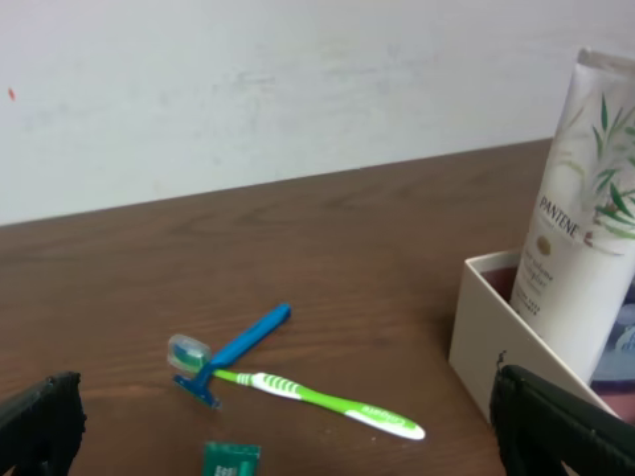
Looking at the spot at (316, 430) and the spot at (349, 247), the camera sits closer to the spot at (316, 430).
Seen from the camera, the spot at (31, 65) lies further off than the spot at (502, 259) by about seven inches.
The spot at (502, 259) and the spot at (349, 247) sit about eight inches from each other.
Relative to the camera, the spot at (201, 362) sits at a depth of twelve inches.
From where the picture was taken, the spot at (630, 417) is about eleven inches away.
The spot at (196, 169) is at a depth of twenty-three inches.
